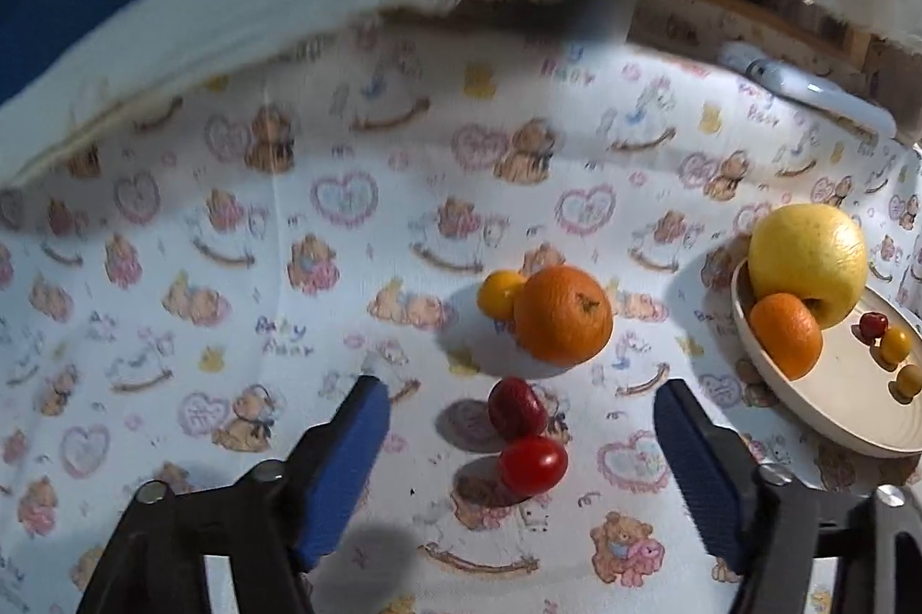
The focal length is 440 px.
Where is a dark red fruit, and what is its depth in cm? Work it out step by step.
Location: (518, 414)
Edges: (492, 425), (537, 397)
Apparent span = sqrt((537 - 492)**2 + (425 - 397)**2) = 53 px
Real span ~ 2.2 cm
Distance = focal length * real span / apparent span = 440 * 2.2 / 53 = 18.3 cm
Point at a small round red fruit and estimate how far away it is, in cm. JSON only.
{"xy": [533, 463], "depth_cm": 15.2}
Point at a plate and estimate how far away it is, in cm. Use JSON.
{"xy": [841, 397], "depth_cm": 21.2}
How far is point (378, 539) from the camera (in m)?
0.133
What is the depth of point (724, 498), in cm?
6.8
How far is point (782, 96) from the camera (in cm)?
23.2
